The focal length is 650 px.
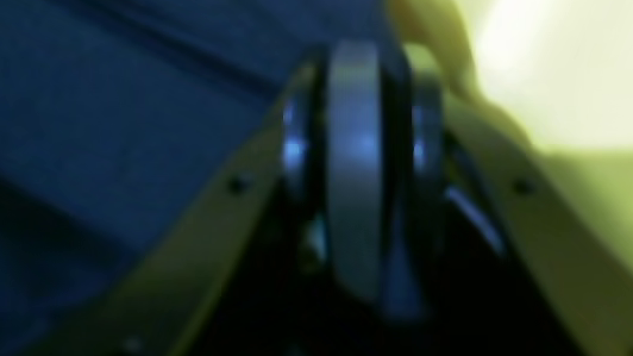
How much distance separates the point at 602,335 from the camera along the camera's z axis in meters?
0.06

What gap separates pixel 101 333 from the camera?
0.06 metres

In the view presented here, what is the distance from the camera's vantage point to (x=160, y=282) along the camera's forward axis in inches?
2.76

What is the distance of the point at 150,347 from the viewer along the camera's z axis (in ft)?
0.20

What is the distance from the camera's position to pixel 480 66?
0.595ft

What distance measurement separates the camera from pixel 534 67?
179mm

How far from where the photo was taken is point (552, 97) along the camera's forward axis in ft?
0.59

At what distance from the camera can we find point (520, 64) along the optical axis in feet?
0.59

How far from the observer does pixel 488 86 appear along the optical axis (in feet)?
0.60
